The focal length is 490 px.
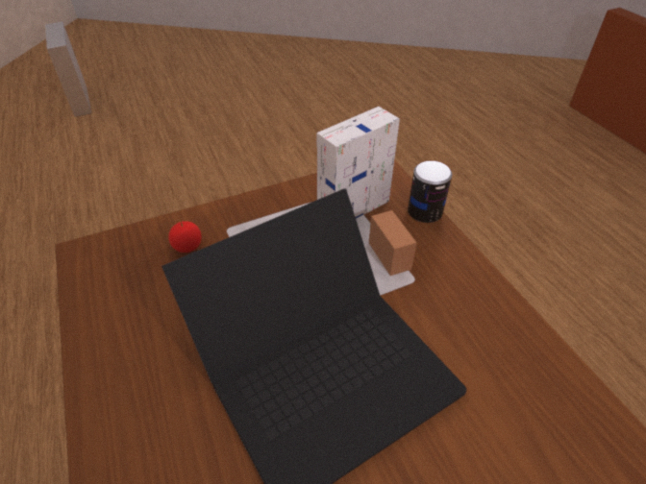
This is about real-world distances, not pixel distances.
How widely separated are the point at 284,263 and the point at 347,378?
0.680ft

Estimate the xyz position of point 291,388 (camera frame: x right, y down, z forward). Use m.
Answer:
(-0.049, 0.226, 0.748)

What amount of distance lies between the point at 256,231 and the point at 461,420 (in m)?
0.419

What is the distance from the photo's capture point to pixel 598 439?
715mm

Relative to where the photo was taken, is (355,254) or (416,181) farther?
(416,181)

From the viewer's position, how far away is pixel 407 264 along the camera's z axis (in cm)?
92.1

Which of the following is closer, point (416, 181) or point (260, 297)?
point (260, 297)

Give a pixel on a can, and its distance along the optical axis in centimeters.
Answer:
[429, 191], 96.8 centimeters

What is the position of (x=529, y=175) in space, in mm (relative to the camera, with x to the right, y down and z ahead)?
(1074, -349, 2610)

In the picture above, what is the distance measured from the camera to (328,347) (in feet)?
2.628

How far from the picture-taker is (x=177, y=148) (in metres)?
2.796

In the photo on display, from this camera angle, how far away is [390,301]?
0.886 meters

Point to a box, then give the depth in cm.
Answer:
(359,158), 92.7 cm

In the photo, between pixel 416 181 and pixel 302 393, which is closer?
pixel 302 393

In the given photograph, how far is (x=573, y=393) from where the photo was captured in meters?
0.765

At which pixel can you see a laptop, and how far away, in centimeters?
[307, 345], 80.3 centimeters

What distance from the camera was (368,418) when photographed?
71.8 cm

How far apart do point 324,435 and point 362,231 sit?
44.0 centimetres

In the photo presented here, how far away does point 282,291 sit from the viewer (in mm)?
793

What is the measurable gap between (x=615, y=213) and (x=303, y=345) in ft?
7.082
